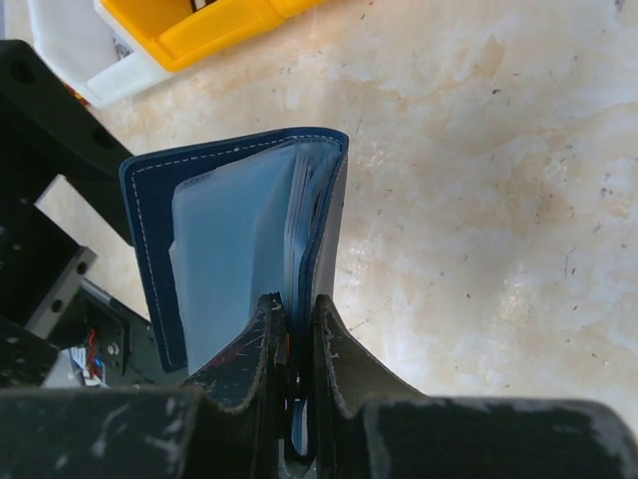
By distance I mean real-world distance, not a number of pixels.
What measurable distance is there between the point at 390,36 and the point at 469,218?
0.12m

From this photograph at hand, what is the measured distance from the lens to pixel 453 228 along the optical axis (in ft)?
0.82

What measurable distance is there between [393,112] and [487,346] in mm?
149

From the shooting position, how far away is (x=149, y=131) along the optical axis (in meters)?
0.42

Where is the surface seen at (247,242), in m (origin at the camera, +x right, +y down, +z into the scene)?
(-0.023, 0.001, 0.141)

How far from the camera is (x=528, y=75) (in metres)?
0.22

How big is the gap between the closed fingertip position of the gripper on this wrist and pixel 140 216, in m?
0.06

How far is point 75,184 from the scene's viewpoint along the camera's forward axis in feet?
0.56

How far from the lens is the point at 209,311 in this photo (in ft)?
0.50

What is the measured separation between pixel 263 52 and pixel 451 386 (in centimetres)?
26.4

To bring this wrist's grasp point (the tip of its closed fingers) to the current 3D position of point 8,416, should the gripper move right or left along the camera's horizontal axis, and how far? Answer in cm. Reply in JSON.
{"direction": "left", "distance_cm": 1.7}

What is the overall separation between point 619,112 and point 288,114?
0.20 metres

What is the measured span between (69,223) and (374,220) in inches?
17.70

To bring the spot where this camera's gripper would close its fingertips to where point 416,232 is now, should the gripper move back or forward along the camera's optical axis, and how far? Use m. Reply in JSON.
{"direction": "forward", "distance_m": 0.116}

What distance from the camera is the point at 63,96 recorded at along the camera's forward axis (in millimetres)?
156

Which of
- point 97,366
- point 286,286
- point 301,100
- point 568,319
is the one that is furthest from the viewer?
point 97,366

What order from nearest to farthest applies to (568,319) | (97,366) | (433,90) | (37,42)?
1. (568,319)
2. (433,90)
3. (37,42)
4. (97,366)

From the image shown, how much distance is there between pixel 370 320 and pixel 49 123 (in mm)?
216

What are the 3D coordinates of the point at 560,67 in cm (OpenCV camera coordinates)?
(11.7, -8.3, 20.9)

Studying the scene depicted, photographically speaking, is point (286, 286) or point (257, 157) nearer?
point (286, 286)

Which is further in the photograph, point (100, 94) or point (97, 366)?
point (97, 366)

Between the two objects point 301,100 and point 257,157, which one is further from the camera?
point 301,100

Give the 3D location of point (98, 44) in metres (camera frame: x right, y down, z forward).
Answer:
(-0.209, -0.185, 0.403)

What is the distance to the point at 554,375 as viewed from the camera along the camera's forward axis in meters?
0.23

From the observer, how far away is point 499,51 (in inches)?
8.82

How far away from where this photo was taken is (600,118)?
0.663 ft

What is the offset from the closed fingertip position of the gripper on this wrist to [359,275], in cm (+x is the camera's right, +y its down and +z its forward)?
(3.4, 0.3, 14.5)
